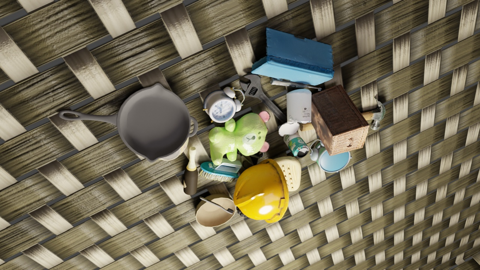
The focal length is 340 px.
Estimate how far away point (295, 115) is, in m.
1.045
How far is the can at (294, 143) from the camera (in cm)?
115.4
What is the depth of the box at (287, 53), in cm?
99.2
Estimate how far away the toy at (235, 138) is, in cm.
106.4
